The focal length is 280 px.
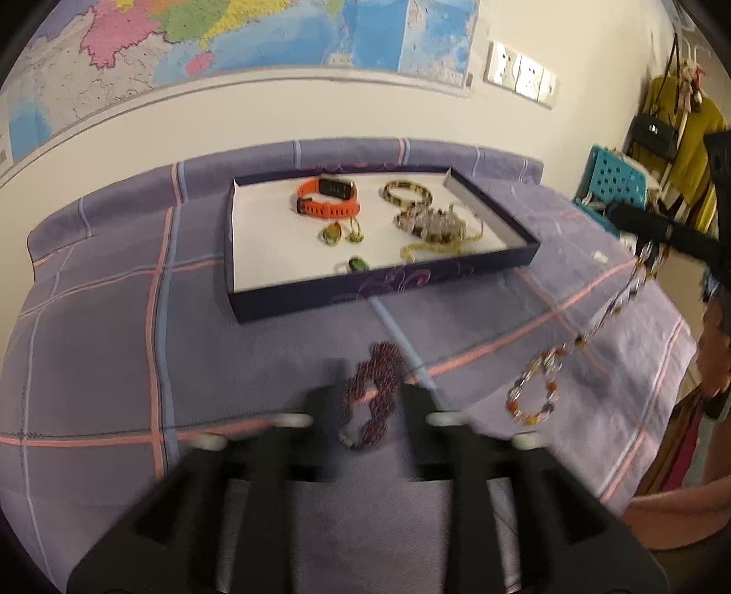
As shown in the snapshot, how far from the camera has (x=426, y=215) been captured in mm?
290

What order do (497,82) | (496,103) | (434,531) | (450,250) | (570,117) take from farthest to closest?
(570,117), (496,103), (497,82), (450,250), (434,531)

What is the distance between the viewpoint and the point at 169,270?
20.5cm

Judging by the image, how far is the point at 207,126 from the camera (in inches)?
10.91

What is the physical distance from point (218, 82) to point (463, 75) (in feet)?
1.267

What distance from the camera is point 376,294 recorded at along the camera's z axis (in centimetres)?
21.5

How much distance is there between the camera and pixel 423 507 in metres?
0.115

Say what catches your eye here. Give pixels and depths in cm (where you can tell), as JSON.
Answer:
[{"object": "orange watch band", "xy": [326, 201]}, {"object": "bangle", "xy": [406, 192]}, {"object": "navy jewelry box", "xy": [502, 265], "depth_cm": 25.3}, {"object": "purple checked bedspread", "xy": [113, 329]}, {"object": "dark red beaded bracelet", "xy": [381, 395]}, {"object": "teal stool", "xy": [612, 178]}]

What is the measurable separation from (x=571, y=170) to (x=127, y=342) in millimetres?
1042

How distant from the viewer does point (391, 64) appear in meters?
0.308

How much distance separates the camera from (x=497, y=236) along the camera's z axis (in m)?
0.310

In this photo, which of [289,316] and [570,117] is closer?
[289,316]

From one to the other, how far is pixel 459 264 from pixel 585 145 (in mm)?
826

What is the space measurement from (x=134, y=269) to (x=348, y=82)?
355mm

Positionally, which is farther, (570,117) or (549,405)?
(570,117)

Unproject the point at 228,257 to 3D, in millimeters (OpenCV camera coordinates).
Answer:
(-102, -28, 189)

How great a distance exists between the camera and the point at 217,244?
0.780ft

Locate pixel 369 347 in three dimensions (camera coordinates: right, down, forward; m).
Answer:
(0.002, 0.035, 0.185)
